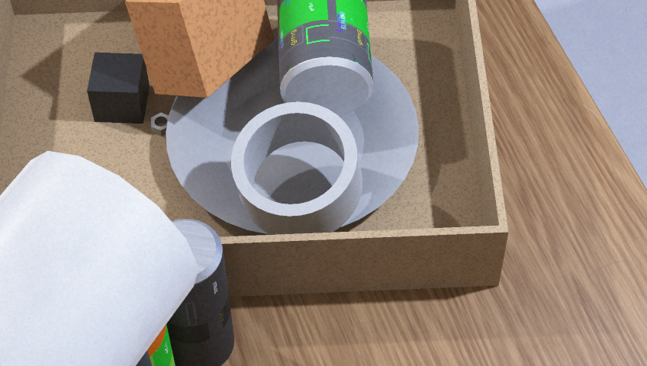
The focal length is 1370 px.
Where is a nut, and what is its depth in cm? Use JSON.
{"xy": [157, 120], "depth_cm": 113.3}
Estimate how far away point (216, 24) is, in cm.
108.3
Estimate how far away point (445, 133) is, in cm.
112.8
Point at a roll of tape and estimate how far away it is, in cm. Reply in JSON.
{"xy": [284, 133], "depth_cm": 106.4}
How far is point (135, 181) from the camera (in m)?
1.102
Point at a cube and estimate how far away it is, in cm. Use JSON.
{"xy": [118, 88], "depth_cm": 110.6}
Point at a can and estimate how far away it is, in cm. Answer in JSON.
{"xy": [325, 53], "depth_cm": 105.7}
